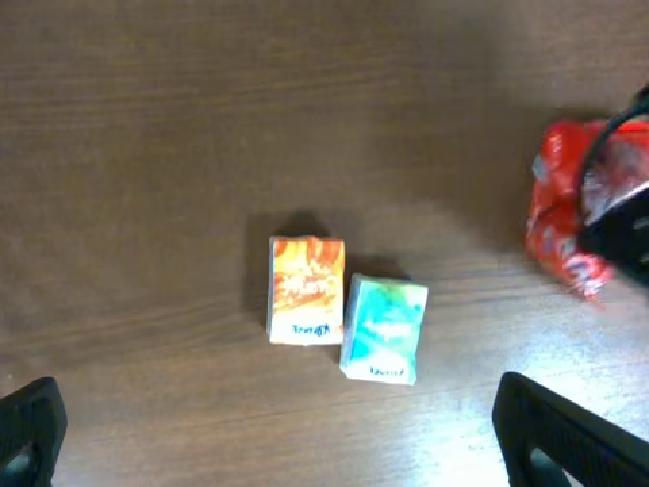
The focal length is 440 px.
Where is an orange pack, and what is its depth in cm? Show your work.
Pixel: (306, 259)
Edges: (305, 344), (307, 237)
Span in pixels = sqrt((307 - 305)^2 + (344 - 237)^2) = 107 px
True span: about 7.6 cm
Distance = focal length * true span / span in pixels = 440 * 7.6 / 107 = 31.3 cm
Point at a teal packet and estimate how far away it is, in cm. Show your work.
Pixel: (387, 299)
Edges: (376, 380), (390, 279)
Span in pixels = sqrt((390 - 376)^2 + (380 - 279)^2) = 102 px
True span: about 7.5 cm
Distance = focal length * true span / span in pixels = 440 * 7.5 / 102 = 32.4 cm
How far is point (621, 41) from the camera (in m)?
0.357
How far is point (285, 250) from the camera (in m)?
0.306
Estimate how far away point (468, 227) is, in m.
0.351
